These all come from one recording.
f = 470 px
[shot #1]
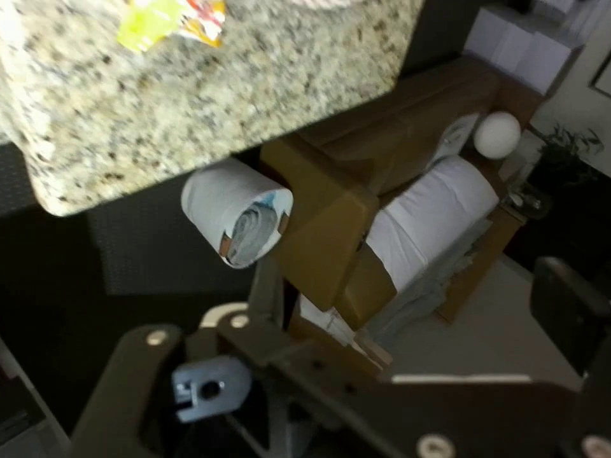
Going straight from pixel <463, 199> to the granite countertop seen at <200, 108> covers 2.3 m.
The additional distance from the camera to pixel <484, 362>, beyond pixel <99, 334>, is 1.4 m.
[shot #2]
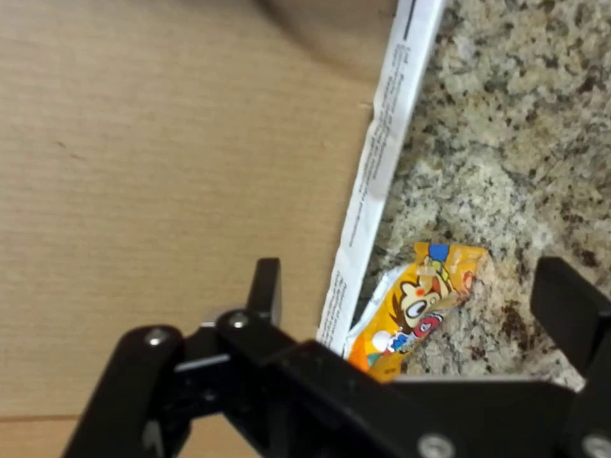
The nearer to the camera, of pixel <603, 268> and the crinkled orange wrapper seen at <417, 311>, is pixel <603, 268>.
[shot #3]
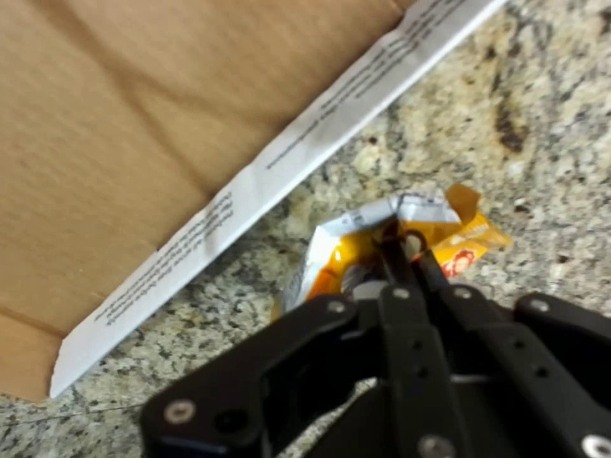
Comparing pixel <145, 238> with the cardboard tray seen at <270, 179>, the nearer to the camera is the cardboard tray seen at <270, 179>.
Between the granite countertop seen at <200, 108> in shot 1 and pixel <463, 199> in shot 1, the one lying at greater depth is pixel <463, 199> in shot 1.
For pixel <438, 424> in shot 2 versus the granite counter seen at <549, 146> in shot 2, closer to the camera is pixel <438, 424> in shot 2.
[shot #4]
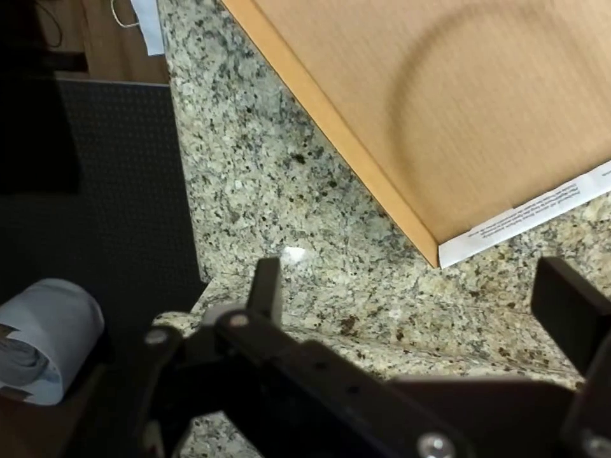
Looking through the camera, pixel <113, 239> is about 1.8 m away.
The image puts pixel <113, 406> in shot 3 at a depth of 0.3 m.
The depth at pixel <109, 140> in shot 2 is 0.2 m.
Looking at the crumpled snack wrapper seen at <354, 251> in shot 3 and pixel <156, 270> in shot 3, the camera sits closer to the crumpled snack wrapper seen at <354, 251> in shot 3.
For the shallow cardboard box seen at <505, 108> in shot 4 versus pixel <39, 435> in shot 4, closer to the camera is the shallow cardboard box seen at <505, 108> in shot 4.
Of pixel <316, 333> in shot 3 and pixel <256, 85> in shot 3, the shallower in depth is pixel <316, 333> in shot 3.
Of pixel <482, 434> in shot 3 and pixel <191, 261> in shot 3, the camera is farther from pixel <191, 261> in shot 3.
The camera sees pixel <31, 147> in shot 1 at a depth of 0.3 m.
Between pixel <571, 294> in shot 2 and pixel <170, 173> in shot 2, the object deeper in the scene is pixel <170, 173> in shot 2.
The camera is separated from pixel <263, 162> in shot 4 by 0.5 m.
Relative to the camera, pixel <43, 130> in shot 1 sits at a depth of 0.3 m.
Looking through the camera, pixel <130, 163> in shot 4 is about 1.6 m away.
